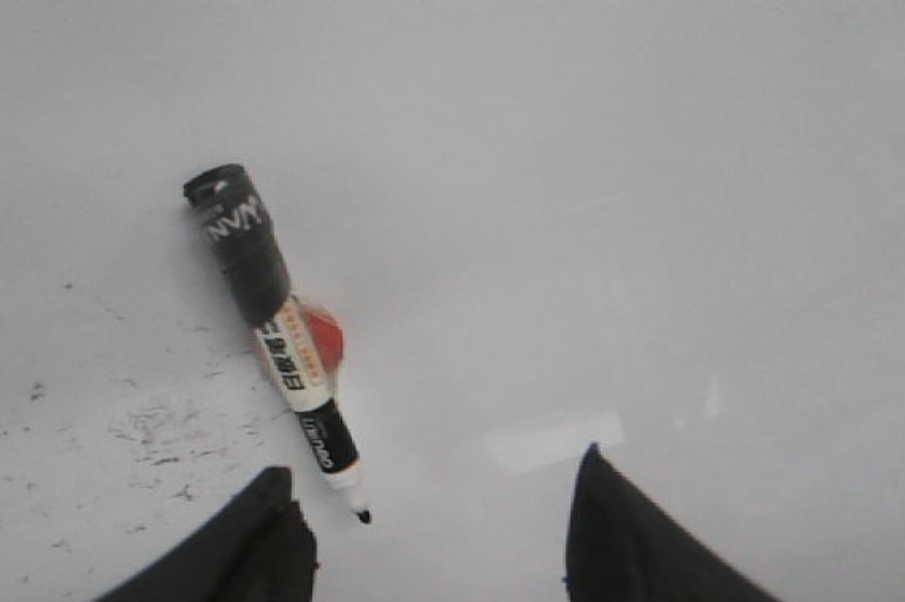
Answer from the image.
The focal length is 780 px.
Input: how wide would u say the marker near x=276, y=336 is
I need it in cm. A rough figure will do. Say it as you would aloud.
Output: Two centimetres.
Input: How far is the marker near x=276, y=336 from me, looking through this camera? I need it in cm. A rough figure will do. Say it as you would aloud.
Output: Twenty-five centimetres.
